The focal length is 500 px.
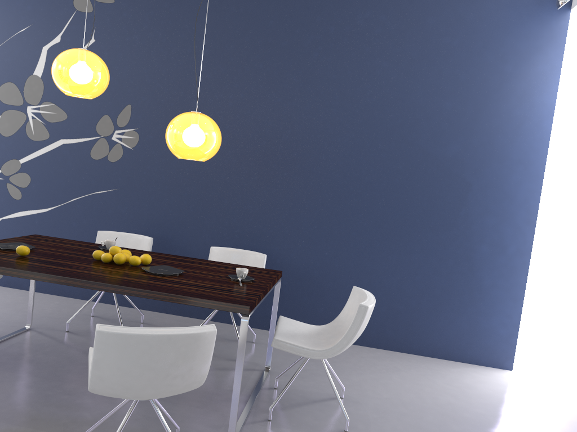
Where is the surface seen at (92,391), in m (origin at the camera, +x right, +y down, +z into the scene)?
(-0.86, 0.77, 2.18)

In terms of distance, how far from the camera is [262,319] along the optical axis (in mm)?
4818

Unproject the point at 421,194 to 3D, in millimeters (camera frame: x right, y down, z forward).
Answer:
(1205, -192, 4538)

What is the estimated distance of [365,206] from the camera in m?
4.61

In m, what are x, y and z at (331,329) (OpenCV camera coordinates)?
(0.29, 0.77, 3.41)

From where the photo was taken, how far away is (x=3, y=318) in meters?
4.28

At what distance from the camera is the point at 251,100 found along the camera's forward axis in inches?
185

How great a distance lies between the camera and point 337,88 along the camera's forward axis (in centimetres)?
458

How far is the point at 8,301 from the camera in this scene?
4.74 meters

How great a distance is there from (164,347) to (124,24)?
3831mm

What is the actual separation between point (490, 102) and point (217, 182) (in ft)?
8.49

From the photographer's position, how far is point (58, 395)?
10.0ft

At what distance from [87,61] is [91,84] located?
0.14 m

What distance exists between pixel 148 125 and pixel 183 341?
3248 mm

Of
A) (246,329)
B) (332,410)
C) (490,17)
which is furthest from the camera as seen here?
(490,17)

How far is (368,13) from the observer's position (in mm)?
4507

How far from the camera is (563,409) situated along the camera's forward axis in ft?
12.4

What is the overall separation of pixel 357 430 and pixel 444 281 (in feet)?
6.30

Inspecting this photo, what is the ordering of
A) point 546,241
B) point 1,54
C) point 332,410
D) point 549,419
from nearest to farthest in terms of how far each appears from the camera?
point 332,410 < point 549,419 < point 546,241 < point 1,54

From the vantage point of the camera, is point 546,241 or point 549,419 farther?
point 546,241

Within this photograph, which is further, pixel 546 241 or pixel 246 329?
pixel 546 241

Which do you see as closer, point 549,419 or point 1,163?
point 549,419

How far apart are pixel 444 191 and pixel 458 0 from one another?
5.52 ft
